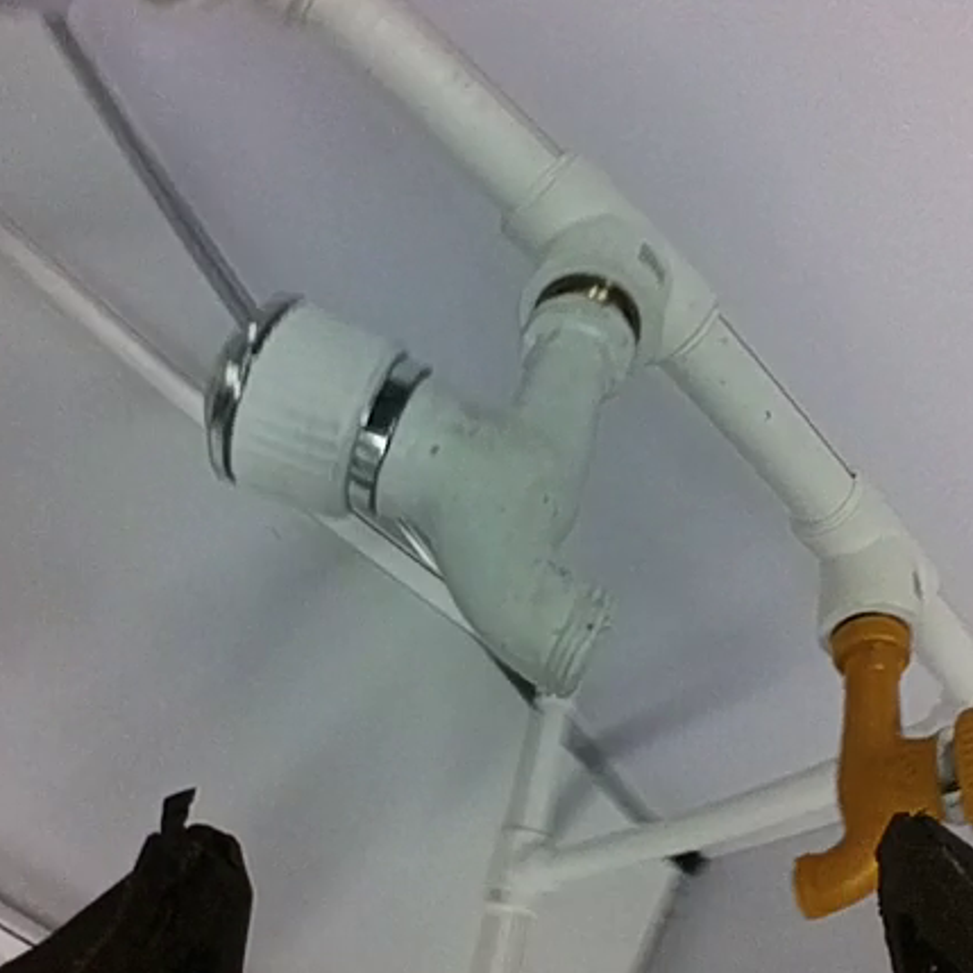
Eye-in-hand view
- Nudge the yellow-orange faucet at (x=874, y=765) a little rightward in the picture: are the white faucet at (x=450, y=481) and the yellow-orange faucet at (x=874, y=765) then closer together or further apart?
- Further apart.
- Does the white faucet at (x=450, y=481) fail to be farther from the lens than the yellow-orange faucet at (x=874, y=765)?
- Yes.
- If fog creeps into the image from the top edge, which of the yellow-orange faucet at (x=874, y=765) or the white faucet at (x=450, y=481) is swallowed first?
- The white faucet.
- Suppose the white faucet at (x=450, y=481) is rotated so it points at the yellow-orange faucet at (x=874, y=765). Does it then point left or right in the camera's view?
- Right.
